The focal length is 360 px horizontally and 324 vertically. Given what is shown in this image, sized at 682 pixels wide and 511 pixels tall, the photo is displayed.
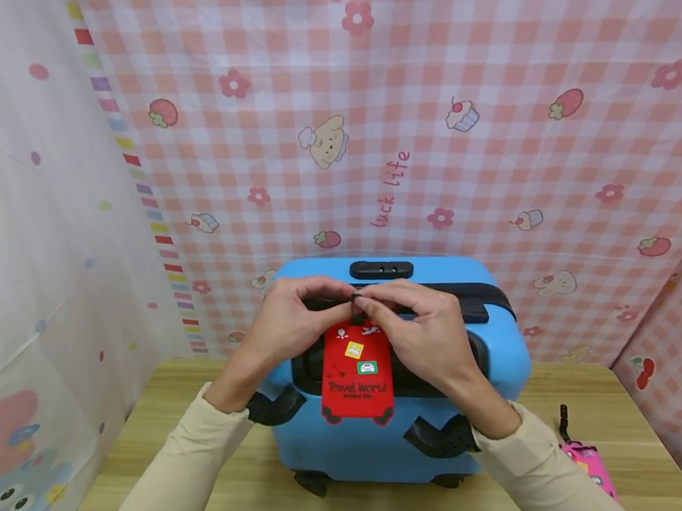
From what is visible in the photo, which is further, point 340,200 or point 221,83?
point 340,200

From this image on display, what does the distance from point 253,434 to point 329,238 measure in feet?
1.343

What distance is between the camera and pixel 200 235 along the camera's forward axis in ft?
1.949

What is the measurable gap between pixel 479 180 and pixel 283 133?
0.929ft

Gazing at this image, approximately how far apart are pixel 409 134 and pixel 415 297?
288 mm

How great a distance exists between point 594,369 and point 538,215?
46.4 cm

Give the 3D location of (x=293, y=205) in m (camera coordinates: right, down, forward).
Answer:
(-0.073, -0.086, 0.551)

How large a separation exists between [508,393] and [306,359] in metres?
0.213

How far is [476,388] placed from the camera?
0.984 ft

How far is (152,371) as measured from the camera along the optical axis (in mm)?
788

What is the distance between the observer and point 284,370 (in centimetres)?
37.8

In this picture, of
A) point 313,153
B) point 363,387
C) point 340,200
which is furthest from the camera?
point 340,200

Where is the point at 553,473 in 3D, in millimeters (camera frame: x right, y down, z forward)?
(166, 190, 286)

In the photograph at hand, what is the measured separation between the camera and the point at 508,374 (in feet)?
1.229

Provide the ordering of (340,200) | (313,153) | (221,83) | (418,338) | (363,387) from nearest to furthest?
(418,338) → (363,387) → (221,83) → (313,153) → (340,200)

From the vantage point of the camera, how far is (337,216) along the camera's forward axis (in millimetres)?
580

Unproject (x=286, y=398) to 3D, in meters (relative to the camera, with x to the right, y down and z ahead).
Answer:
(-0.056, 0.161, 0.365)

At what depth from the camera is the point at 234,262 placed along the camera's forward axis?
63.2cm

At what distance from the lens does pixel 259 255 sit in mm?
620

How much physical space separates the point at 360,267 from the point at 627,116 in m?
0.390

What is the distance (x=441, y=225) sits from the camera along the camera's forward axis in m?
0.577

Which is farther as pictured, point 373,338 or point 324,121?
point 324,121

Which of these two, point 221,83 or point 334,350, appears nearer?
point 334,350
